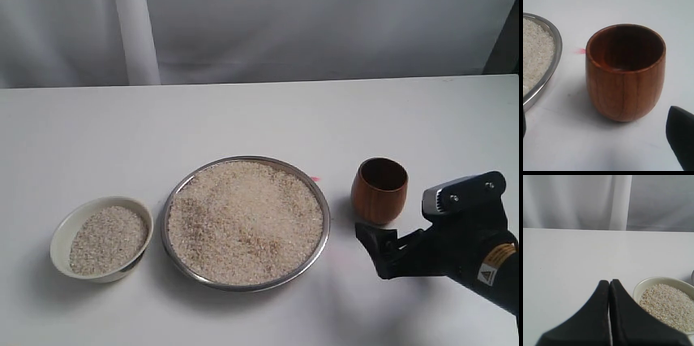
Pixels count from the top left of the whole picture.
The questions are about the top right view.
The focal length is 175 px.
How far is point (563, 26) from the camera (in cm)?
32.1
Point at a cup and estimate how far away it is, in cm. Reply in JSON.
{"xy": [625, 73], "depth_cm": 12.5}
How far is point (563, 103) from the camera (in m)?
0.21
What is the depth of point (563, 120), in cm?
19.2
